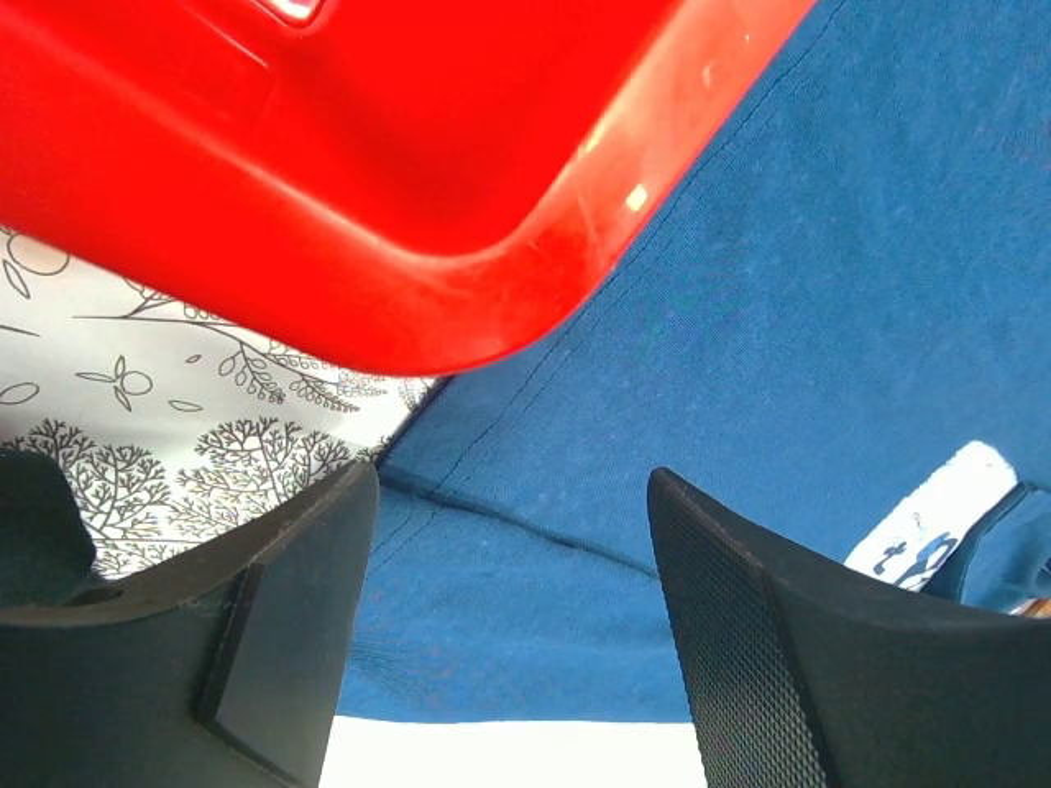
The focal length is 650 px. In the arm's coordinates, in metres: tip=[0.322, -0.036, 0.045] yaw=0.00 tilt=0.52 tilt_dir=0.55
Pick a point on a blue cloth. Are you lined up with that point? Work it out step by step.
Blue cloth: at (826, 316)
Going straight down, the gripper lands at: (460, 411)
Offset right in the image ≈ 0.128 m
Offset up in the image ≈ 0.002 m
Image right, in the arm's axes = (cos(yaw), sin(yaw)) = (cos(0.00), sin(0.00)) = (1.000, 0.000)
Image up, in the arm's axes = (-sin(yaw), cos(yaw)) = (0.000, 1.000)
Move = offset right · image right + offset up · image up = 0.128 · (1.000, 0.000) + 0.002 · (0.000, 1.000) = (0.128, 0.002) m
Goal = tip + move = (0.322, -0.036) + (0.128, 0.002) = (0.450, -0.034) m
Distance to move = √(0.128² + 0.002²) = 0.128 m
Lined up (within 0.02 m)? 0.128 ≥ 0.02, so no
